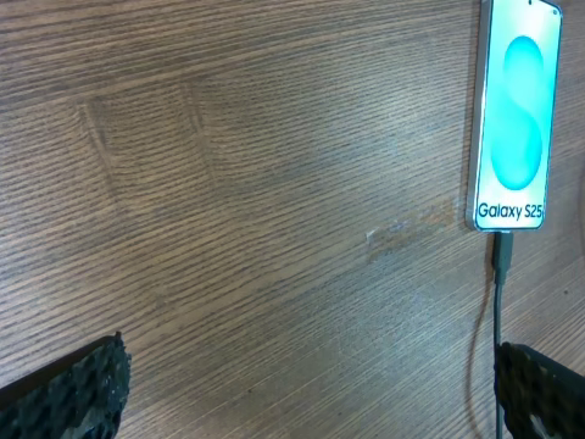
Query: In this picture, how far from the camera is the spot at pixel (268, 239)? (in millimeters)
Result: Close to 176 millimeters.
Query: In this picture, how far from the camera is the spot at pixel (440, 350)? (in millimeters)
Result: Close to 232 millimeters.
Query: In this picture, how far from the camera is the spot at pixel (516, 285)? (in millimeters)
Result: Close to 259 millimeters.
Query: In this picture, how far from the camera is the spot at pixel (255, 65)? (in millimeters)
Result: Close to 166 millimeters.
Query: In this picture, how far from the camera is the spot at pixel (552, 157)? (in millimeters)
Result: Close to 265 millimeters.
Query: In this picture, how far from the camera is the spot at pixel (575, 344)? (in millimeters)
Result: Close to 304 millimeters.
